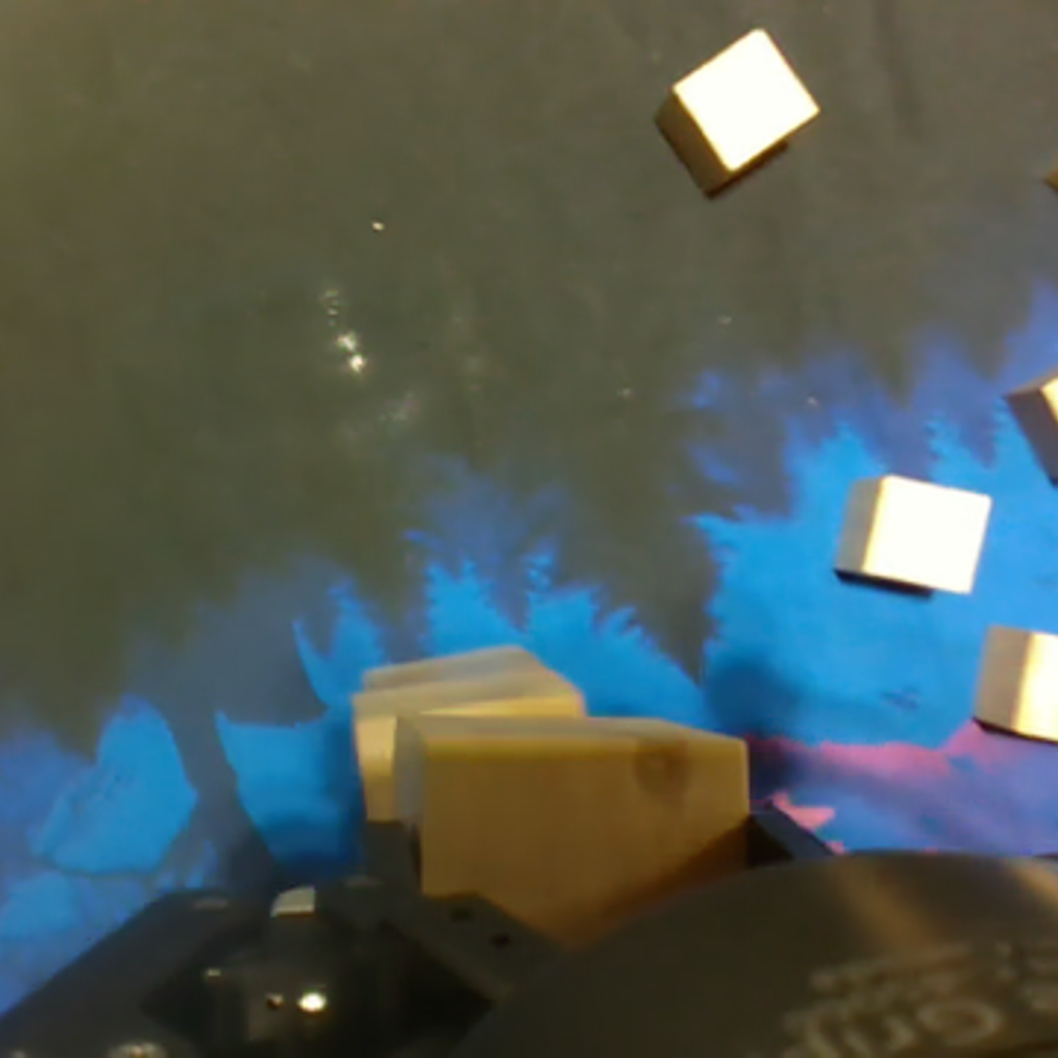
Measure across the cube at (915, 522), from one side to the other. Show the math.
True span: about 3.0 cm
Opposite edges: (902, 583), (924, 482)
Apparent span = sqrt((924 - 902)^2 + (583 - 482)^2) = 103 px
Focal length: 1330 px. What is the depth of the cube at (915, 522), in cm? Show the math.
Distance from the camera = focal length * true span / apparent span = 1330 * 3.0 / 103 = 38.7 cm
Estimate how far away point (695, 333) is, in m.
0.422
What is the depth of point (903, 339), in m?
0.421
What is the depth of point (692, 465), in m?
0.422
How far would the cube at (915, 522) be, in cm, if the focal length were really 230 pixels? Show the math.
Distance from the camera = focal length * true span / apparent span = 230 * 3.0 / 103 = 6.7 cm
